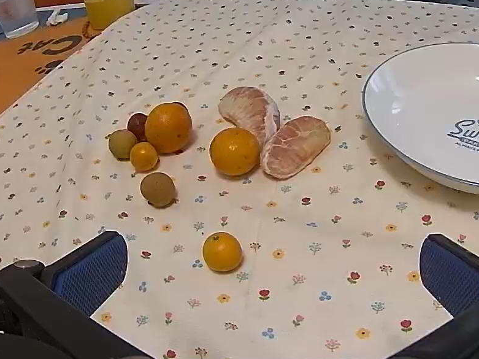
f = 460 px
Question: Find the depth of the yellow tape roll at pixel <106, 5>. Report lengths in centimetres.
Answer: Roughly 66.8 centimetres

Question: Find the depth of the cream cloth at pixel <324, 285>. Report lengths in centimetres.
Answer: Roughly 27.1 centimetres

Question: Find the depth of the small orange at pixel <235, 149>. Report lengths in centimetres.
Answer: Roughly 35.0 centimetres

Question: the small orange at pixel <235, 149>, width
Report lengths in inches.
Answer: Roughly 1.5 inches

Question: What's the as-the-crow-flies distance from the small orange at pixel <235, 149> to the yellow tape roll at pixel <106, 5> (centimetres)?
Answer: Roughly 44.6 centimetres

